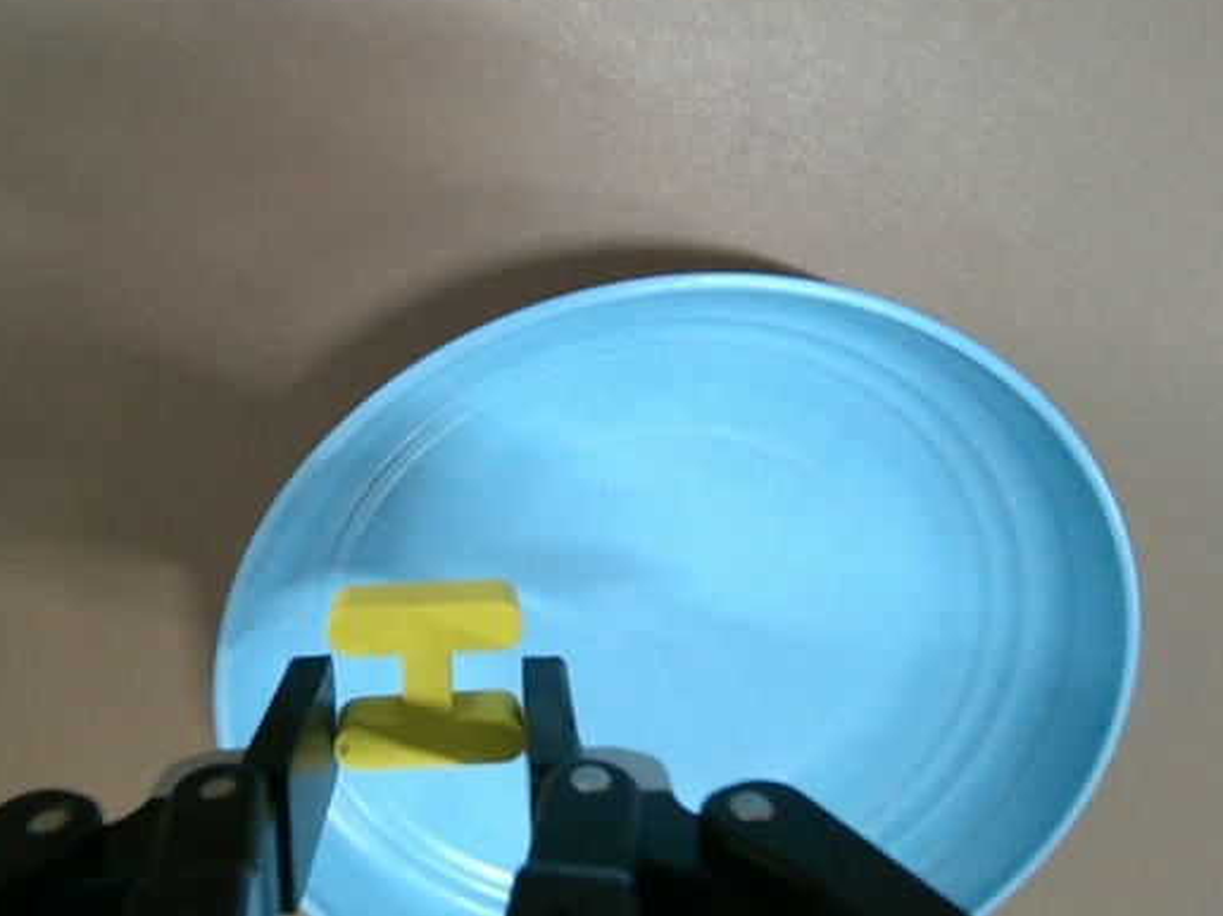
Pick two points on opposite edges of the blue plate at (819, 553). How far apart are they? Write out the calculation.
Real size ≈ 17.7 cm
Edges: (303, 464), (1137, 651)
Size in the image = √((1137 − 303)² + (651 − 464)²) = 855 px
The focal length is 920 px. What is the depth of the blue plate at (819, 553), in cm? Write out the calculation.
Depth = focal length × real size ÷ size in the image = 920 × 17.7 ÷ 855 = 19.0 cm
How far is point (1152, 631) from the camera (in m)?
0.223
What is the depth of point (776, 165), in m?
0.182
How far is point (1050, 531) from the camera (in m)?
0.196
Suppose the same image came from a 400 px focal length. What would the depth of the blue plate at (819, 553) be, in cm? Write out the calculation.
Depth = focal length × real size ÷ size in the image = 400 × 17.7 ÷ 855 = 8.3 cm
